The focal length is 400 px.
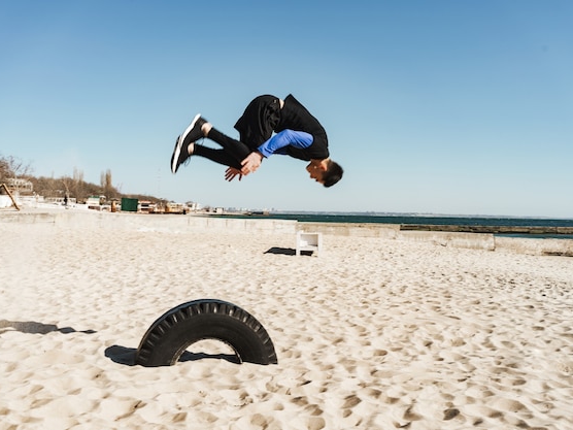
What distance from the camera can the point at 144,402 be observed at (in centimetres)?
342

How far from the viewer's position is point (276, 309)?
283 inches

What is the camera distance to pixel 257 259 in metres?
13.3

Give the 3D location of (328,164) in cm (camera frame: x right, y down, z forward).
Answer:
(33, -39, 314)

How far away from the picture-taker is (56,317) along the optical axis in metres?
6.43

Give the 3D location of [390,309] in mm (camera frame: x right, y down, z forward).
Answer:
(1912, 1749, 7372)

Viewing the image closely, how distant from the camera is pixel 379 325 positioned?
638 cm

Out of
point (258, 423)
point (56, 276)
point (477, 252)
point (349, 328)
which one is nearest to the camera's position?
point (258, 423)

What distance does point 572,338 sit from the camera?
5.82m

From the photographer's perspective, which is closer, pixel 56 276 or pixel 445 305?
pixel 445 305

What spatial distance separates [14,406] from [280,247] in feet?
43.4

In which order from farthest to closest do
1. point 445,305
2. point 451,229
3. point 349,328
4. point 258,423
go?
point 451,229, point 445,305, point 349,328, point 258,423

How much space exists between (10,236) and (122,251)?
5582 millimetres

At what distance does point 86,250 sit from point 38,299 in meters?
6.74

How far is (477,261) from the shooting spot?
16122 mm

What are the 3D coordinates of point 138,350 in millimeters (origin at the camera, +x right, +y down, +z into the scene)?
(-1562, 1428, 4283)

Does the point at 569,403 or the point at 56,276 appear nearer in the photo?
the point at 569,403

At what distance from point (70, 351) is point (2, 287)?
4780 millimetres

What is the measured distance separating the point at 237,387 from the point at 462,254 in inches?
673

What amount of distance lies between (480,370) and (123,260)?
34.6ft

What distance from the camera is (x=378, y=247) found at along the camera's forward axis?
18.4 meters

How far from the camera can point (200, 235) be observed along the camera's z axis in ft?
68.1
